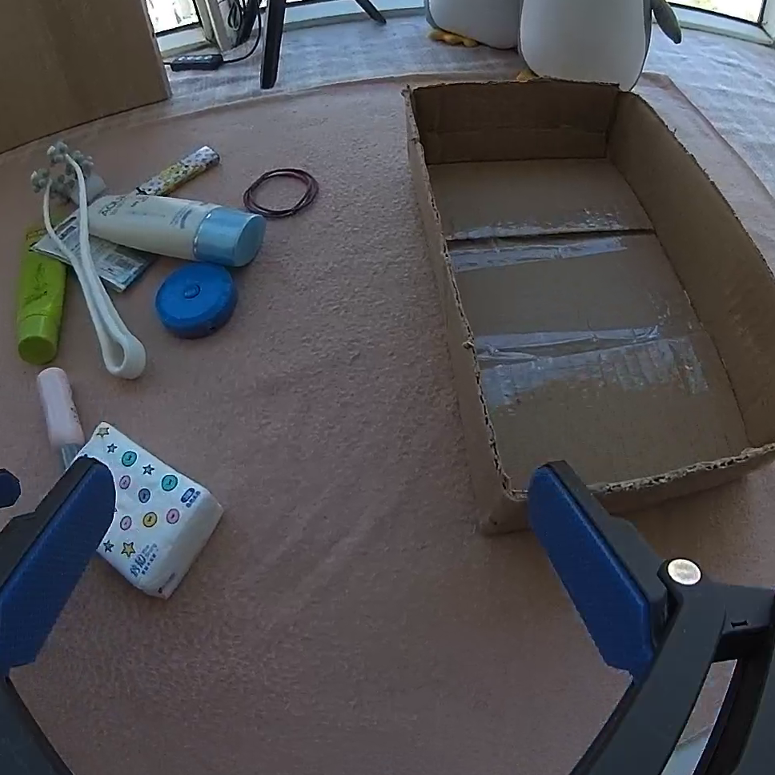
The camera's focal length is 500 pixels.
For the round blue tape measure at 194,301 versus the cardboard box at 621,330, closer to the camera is the cardboard box.
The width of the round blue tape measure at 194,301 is 49 mm.
